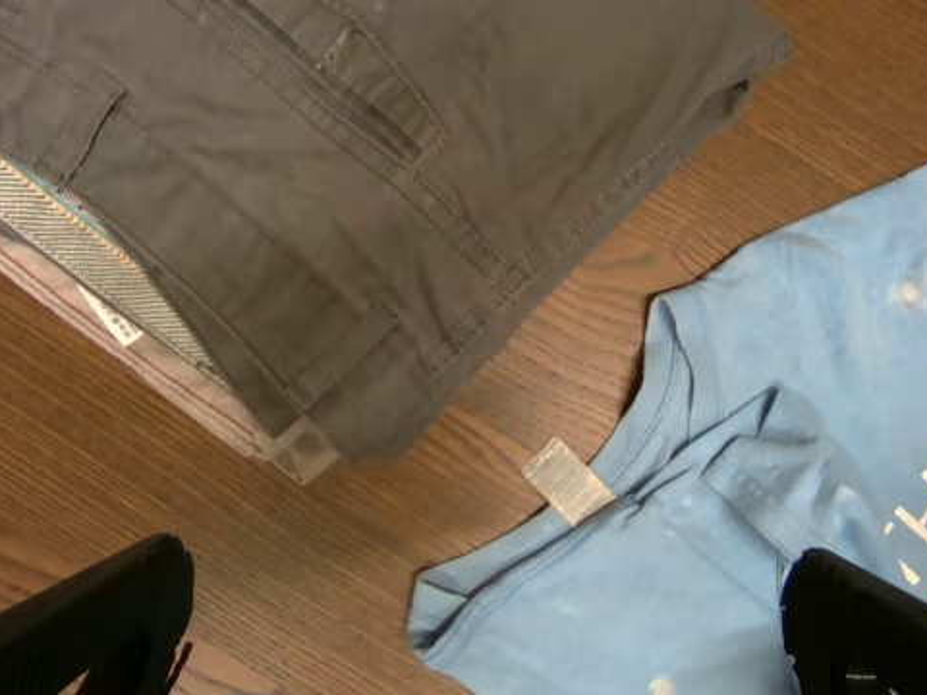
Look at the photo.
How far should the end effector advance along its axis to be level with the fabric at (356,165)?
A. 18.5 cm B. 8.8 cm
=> A
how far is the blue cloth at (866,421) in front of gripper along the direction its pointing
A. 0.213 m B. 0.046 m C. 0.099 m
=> A
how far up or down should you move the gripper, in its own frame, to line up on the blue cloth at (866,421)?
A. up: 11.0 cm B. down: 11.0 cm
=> B
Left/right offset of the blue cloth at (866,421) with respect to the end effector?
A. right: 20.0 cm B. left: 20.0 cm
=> A
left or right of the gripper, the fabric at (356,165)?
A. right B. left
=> B
